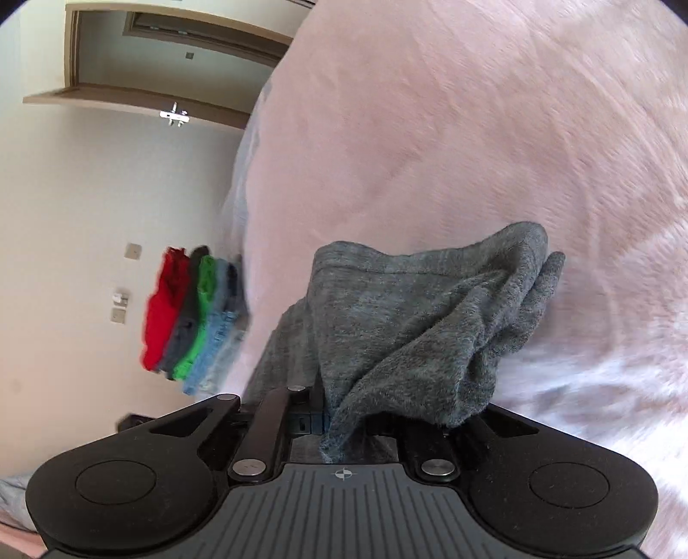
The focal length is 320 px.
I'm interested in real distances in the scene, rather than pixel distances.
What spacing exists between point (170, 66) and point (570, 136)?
2.846m

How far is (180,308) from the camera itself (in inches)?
23.18

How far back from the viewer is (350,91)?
37.6 centimetres

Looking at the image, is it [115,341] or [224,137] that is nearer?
[115,341]

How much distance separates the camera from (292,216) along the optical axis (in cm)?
49.1

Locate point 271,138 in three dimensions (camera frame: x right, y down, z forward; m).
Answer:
(-0.176, -0.404, 0.732)

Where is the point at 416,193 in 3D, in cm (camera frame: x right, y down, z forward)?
(6.1, -8.1, 24.0)

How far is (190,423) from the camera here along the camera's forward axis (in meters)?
0.073

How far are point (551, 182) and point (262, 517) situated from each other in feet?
0.613

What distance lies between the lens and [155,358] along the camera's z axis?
64.1cm

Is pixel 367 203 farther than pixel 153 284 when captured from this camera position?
No

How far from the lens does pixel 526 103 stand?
0.494 feet

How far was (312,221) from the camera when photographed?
416mm

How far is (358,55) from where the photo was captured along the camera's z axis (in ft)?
1.209

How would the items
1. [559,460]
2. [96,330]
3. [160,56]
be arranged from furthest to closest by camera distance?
[160,56], [96,330], [559,460]

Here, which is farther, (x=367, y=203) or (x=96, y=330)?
(x=96, y=330)

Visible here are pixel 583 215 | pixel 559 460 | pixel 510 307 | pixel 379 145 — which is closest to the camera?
pixel 559 460

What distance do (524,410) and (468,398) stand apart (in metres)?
0.082

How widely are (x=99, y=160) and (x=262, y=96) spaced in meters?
1.317

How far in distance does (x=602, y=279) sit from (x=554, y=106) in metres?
0.109

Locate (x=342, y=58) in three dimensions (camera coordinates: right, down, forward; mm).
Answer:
(4, -390, 416)

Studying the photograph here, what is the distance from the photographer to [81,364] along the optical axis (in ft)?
4.103

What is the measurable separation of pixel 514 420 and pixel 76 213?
7.101 feet
